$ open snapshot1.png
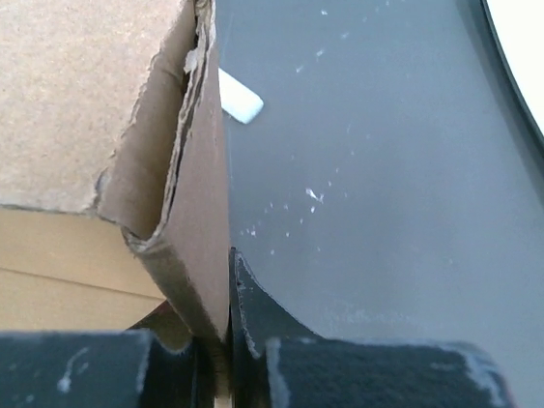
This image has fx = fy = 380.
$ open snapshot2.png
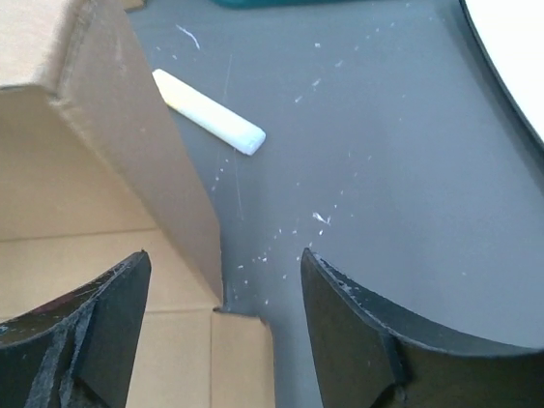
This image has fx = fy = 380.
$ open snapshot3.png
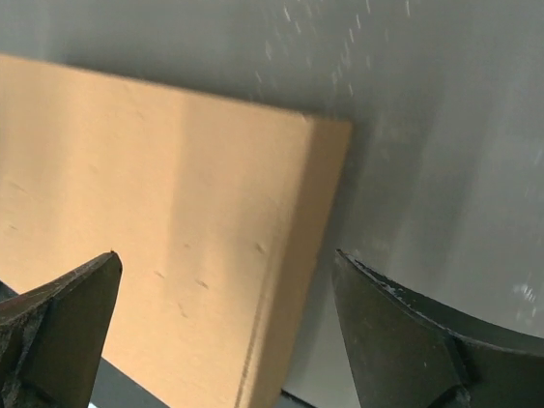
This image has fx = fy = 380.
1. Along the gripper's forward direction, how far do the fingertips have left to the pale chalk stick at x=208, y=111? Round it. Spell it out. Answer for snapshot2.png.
Seventeen centimetres.
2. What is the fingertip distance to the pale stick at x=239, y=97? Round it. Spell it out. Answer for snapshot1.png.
Sixteen centimetres.
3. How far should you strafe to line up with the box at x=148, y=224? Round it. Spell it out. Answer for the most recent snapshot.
Left: five centimetres.
